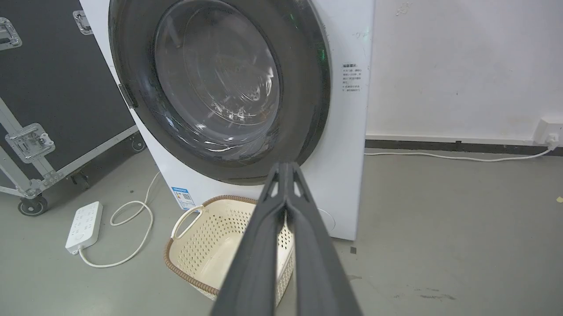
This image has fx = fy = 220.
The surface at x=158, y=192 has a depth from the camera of 96.4 cm.
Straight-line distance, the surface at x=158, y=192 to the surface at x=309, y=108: 87.9 cm.
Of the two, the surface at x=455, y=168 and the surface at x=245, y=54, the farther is the surface at x=455, y=168.
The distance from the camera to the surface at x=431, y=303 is 47.2 cm.
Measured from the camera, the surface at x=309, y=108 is 37.1 cm away.
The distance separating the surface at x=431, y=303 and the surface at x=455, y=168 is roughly 56.3 cm.
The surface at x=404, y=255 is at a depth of 57.5 cm.
